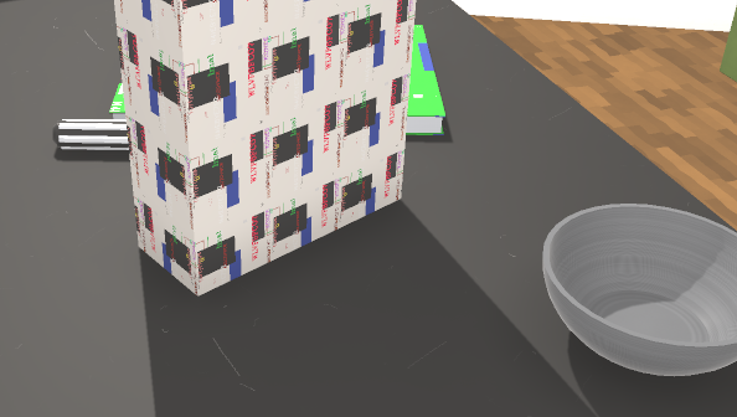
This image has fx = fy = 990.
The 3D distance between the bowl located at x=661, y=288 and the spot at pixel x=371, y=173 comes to 17.6 cm.
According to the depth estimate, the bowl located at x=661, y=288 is 54.8 cm from the camera.
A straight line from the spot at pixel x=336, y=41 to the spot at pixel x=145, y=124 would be 10.9 cm long.
